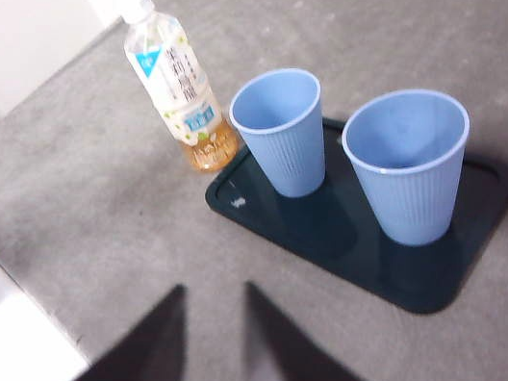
The white cap at (x=135, y=11) has a depth from the camera of 39.4 cm.
The bottle at (x=157, y=47) has a width of 6.0 cm.
The width of the blue cup at (x=404, y=139) is 7.9 cm.
